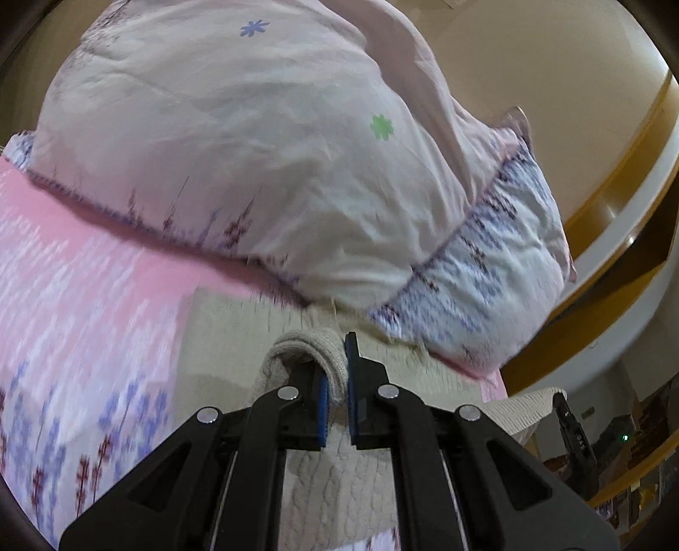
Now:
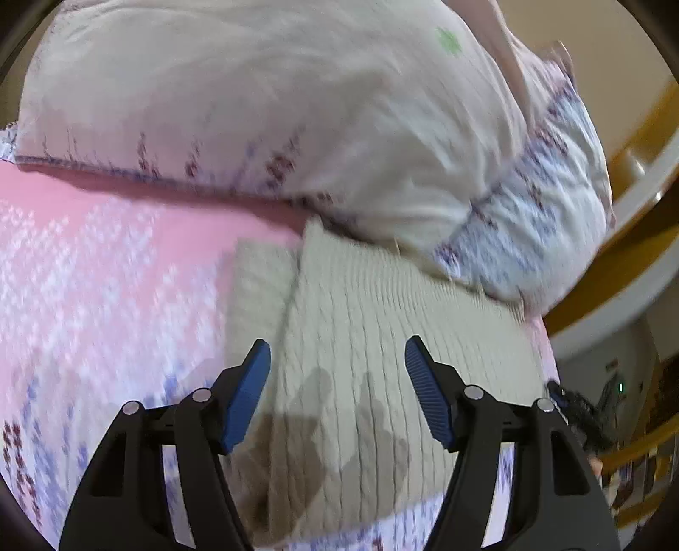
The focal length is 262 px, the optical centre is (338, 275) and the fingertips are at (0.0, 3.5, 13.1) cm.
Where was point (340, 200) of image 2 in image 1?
[281, 263]
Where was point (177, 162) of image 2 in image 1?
[157, 217]
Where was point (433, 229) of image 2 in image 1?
[367, 292]
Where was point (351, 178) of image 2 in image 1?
[290, 246]
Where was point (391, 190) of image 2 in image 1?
[325, 258]
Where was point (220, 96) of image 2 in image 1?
[192, 172]
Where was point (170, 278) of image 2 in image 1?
[142, 308]
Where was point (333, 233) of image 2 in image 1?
[276, 290]
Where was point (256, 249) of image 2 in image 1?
[211, 296]
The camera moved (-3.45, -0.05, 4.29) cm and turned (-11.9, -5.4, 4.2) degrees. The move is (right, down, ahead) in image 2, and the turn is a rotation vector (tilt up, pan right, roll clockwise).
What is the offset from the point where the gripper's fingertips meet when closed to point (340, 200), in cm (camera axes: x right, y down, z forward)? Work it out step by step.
In image 1: (281, 263)
Lens distortion: small
Without the rotation = (281, 263) rotated by (11.9, 5.4, -4.2) degrees = (302, 211)
Parallax in x = 302 - 340 = -38 px
Pixels from centre = 302 - 338 = -36 px
Depth = (focal length * move right - pixels from centre * move ahead) / parallax = (262 * (-3.45) - (-36) * 4.29) / (-38) = (-903.9 - (-154.44)) / (-38) = -749.46 / (-38) = 19.7 cm
Right of the camera ≈ 0.1 cm
Down from the camera ≈ -5.9 cm
From the fingertips = (right, down, depth) - fingertips = (0.1, -5.9, 19.7) - (0.0, 3.5, 13.1) = (0.1, -9.4, 6.6) cm
Between the fingers? no
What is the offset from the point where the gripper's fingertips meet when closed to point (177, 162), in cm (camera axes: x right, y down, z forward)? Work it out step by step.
In image 1: (157, 217)
Lens distortion: too large to triangulate
Depth ≈ 14.7 cm
Right of the camera ≈ -11.4 cm
Down from the camera ≈ -8.1 cm
From the fingertips = (right, down, depth) - fingertips = (-11.4, -8.1, 14.7) - (0.0, 3.5, 13.1) = (-11.4, -11.6, 1.6) cm
Between the fingers? no
